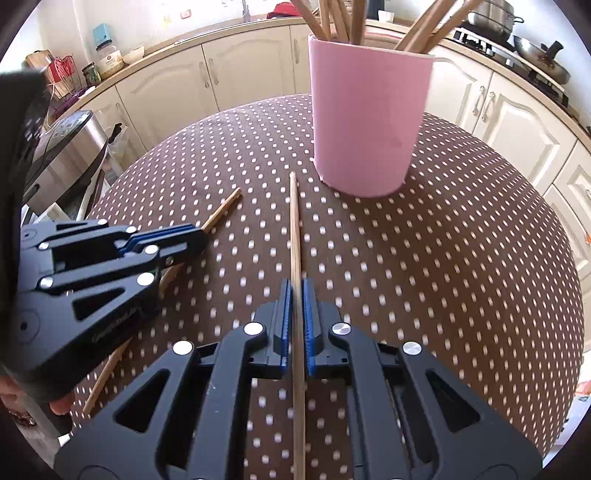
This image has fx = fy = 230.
Q1. The spot at 193,193 vs the spot at 382,172: how much deeper into the scene is the first?
A1. 3.9 centimetres

Q2. Distance of the spot at 366,91 from the lens?
A2. 9.7 centimetres

Q3. Work out which of the spot at 390,293 and the spot at 338,58 is closer to the camera.
A3. The spot at 338,58

Q4. Find the distance between the spot at 349,154 and the camera.
A4. 13.7 centimetres

Q5. Give me the direct distance from the spot at 390,293 to the spot at 349,154.
A5. 8.8 centimetres

Q6. the depth at the spot at 212,293?
A6. 12.6 centimetres

Q7. How far are the spot at 382,172 and the spot at 338,58 from each other?
A7. 7.8 centimetres

